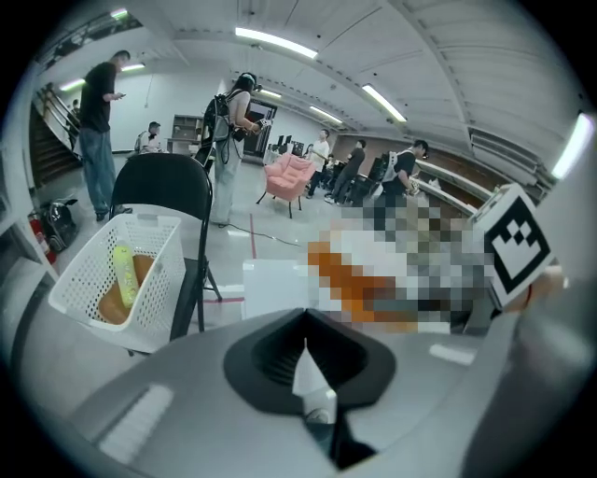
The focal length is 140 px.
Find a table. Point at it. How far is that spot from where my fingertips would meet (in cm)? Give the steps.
Where the fingertips would meet: pixel (312, 303), depth ≈ 11.0 cm
Table: pixel (275, 279), depth ≈ 53.7 cm
Ahead = object depth − fingertip depth = 53.7 − 11.0 = 42.7 cm
Right of the fingertips ≈ -11.7 cm
Down from the fingertips ≈ 10.6 cm
Straight-line distance = √(ahead² + right² + down²) = √(42.7² + (-11.7)² + 10.6²) = 45.5 cm
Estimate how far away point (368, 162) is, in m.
4.236
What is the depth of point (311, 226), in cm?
206.2
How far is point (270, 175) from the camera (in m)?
1.913
